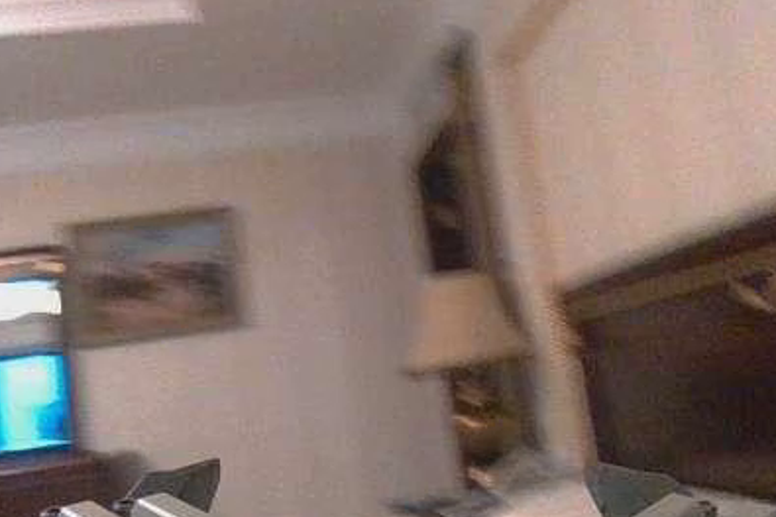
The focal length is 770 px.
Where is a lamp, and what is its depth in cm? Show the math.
Position in the image: (466, 333)
Endpoints: (456, 433), (479, 273)
Span in the image = sqrt((479 - 456)^2 + (433 - 273)^2) = 162 px
Real span ≈ 53.8 cm
Distance = focal length * real span / span in the image = 770 * 53.8 / 162 = 255.7 cm
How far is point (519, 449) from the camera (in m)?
2.71
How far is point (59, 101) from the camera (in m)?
3.48
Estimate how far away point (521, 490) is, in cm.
219.0
